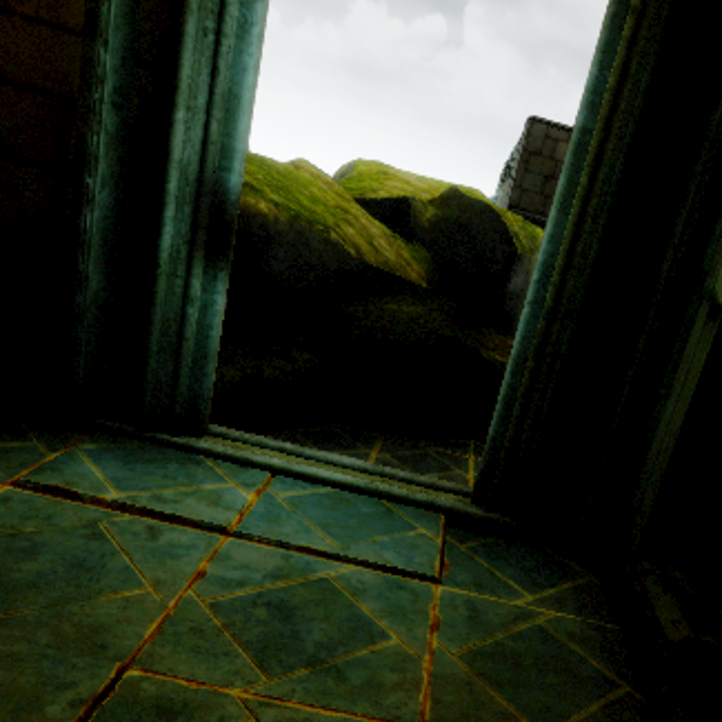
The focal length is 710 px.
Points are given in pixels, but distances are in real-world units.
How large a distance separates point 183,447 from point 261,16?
2.43 m

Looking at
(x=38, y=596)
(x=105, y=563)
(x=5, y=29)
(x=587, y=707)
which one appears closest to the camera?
(x=587, y=707)

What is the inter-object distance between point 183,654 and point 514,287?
785 cm

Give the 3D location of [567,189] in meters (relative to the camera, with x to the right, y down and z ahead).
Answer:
(1.20, -0.97, 4.10)

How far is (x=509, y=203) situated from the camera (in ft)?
56.1

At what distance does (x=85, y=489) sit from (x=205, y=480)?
2.03ft

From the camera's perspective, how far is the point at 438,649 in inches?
118

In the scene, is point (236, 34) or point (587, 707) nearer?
point (587, 707)

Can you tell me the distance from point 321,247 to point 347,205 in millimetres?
1890

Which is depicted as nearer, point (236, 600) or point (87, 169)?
point (236, 600)

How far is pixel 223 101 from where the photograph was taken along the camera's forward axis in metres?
4.23

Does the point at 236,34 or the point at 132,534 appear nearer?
the point at 132,534

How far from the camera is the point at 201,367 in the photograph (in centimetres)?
466

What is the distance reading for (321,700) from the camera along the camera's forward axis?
2.58m

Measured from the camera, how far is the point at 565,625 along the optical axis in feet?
11.1

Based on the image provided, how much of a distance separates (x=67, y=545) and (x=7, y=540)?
229 millimetres

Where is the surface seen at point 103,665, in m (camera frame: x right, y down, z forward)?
(-0.89, 1.08, 2.57)

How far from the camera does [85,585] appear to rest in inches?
121

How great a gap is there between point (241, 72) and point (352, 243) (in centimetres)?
359

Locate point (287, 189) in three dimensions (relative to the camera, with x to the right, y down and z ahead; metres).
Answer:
(-0.68, -1.70, 7.87)

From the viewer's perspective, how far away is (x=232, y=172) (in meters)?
4.39

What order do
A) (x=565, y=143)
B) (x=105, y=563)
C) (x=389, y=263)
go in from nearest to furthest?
(x=105, y=563)
(x=389, y=263)
(x=565, y=143)

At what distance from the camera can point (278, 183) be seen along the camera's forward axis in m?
7.89
